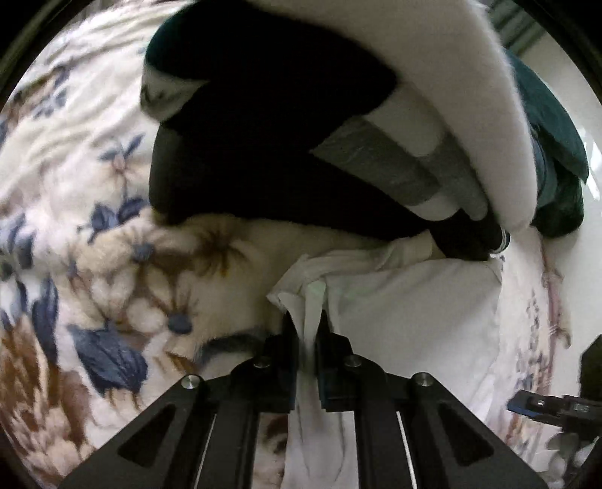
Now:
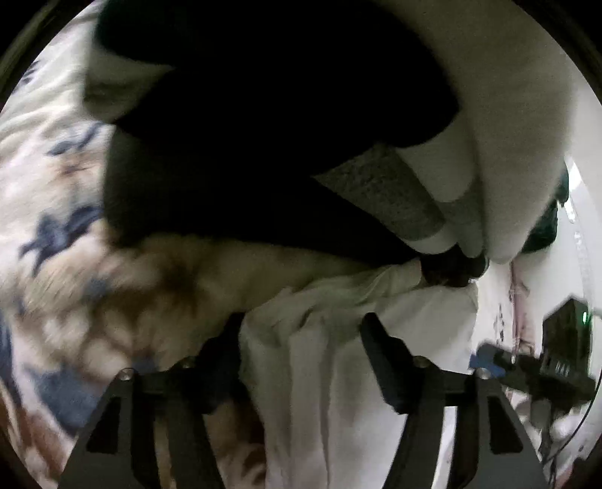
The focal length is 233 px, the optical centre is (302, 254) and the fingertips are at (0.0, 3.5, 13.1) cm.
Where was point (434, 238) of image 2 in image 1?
[434, 201]
